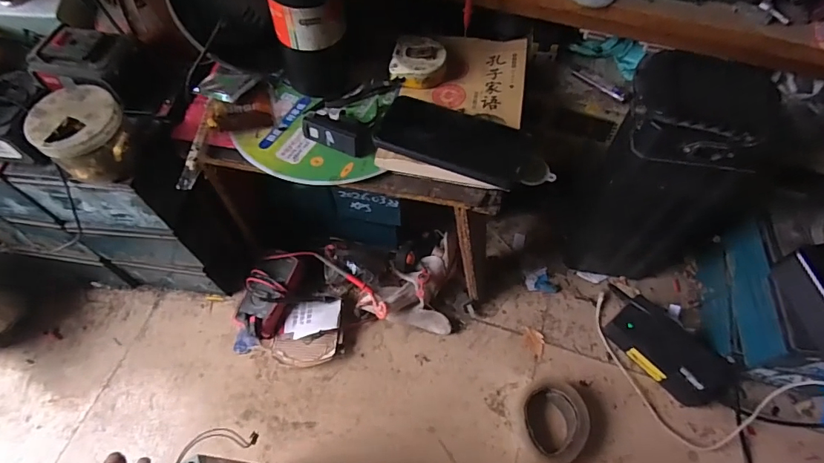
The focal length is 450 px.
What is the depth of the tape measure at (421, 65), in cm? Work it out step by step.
Endpoints: (389, 62), (446, 62)
Actual span ≈ 6.9 cm
Span in pixels = 446 - 389 = 57 px
Depth = focal length · actual span / span in pixels = 450 · 6.9 / 57 = 54.5 cm
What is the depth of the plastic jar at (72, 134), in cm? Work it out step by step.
Endpoints: (23, 129), (132, 129)
Actual span ≈ 11.6 cm
Span in pixels = 132 - 23 = 109 px
Depth = focal length · actual span / span in pixels = 450 · 11.6 / 109 = 47.9 cm
